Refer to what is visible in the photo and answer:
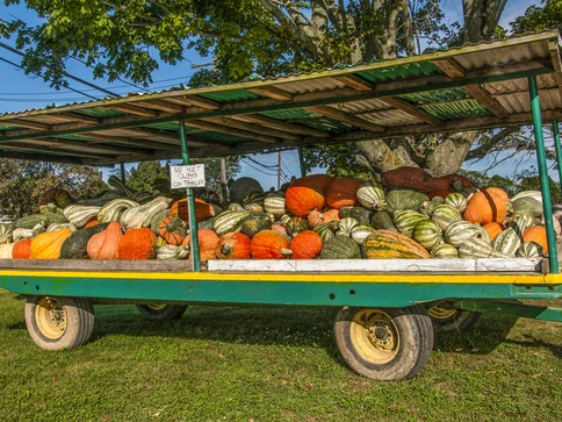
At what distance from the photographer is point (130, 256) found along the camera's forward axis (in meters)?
6.43

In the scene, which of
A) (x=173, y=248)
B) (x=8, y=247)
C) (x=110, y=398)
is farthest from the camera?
(x=8, y=247)

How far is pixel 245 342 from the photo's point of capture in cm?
698

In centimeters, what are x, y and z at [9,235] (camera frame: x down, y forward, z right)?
(33, 784, -363)

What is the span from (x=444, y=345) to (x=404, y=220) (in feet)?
4.86

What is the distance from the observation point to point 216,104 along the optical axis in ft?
19.0

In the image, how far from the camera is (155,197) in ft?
25.6

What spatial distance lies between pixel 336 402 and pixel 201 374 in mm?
1525

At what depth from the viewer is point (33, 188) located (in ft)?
87.7

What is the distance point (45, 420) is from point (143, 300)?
5.61 ft

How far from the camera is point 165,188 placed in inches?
329

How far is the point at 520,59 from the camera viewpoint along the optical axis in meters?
4.57

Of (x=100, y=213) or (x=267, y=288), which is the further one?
(x=100, y=213)

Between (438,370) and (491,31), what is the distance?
25.8ft

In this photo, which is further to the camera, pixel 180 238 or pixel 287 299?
pixel 180 238

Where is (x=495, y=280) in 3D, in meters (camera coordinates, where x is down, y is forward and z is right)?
(0.52, 4.49, 1.60)

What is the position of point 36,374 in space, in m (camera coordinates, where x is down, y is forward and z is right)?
(1.66, 5.94, -2.48)

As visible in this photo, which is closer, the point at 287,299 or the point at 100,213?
the point at 287,299

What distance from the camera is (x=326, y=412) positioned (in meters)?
4.63

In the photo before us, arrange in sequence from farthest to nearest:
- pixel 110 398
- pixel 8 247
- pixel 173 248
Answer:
1. pixel 8 247
2. pixel 173 248
3. pixel 110 398

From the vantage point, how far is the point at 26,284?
6.73 meters

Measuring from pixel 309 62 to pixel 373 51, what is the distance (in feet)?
4.43

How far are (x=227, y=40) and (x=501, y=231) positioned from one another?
7910 millimetres
